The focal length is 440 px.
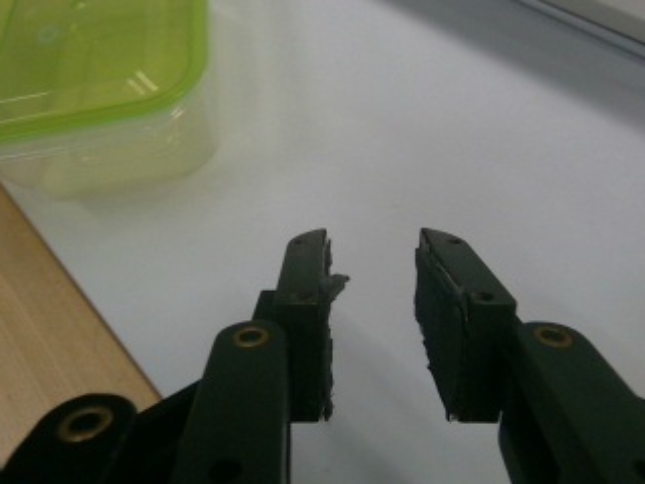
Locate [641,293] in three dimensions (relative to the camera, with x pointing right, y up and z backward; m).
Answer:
(0.113, -0.018, -0.150)

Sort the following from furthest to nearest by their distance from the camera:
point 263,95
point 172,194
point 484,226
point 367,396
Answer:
point 263,95 → point 172,194 → point 484,226 → point 367,396

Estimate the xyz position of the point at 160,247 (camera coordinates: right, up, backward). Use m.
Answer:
(-0.067, -0.002, -0.184)

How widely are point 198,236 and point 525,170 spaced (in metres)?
0.138

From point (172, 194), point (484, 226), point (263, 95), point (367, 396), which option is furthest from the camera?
point (263, 95)

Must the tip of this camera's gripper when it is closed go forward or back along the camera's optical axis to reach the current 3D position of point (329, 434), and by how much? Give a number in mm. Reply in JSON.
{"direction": "forward", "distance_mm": 31}

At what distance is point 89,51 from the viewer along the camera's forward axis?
240 millimetres

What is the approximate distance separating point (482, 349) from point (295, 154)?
14.1cm

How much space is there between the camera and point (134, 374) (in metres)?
0.163

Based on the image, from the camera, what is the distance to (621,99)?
0.189 m

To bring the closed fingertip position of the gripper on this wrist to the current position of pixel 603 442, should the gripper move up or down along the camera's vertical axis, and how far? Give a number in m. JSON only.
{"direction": "down", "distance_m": 0.017}

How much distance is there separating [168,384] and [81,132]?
9.5 centimetres

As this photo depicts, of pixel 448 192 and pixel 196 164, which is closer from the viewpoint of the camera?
pixel 448 192

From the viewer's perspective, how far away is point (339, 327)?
15.8cm

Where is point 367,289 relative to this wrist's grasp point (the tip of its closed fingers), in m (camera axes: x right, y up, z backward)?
(0.005, -0.011, -0.051)

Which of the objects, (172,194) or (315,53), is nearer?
(172,194)

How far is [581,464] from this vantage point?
49 millimetres

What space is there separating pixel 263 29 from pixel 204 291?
0.152m

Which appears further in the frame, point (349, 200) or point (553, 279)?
point (349, 200)

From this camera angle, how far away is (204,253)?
18.0 centimetres

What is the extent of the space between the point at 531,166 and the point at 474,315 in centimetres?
13.0

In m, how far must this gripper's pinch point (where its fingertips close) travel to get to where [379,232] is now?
0.063

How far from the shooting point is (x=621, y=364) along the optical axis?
14.0 centimetres

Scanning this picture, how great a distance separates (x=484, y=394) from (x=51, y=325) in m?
0.170

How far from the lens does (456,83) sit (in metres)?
0.205

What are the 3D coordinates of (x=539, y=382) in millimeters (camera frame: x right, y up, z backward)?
(31, -20, -61)

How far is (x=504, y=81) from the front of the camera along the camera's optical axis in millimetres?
202
